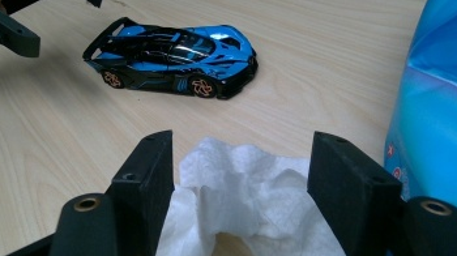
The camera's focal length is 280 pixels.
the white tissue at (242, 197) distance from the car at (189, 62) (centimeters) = 12.7
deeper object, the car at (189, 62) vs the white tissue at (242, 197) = car
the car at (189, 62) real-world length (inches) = 6.0
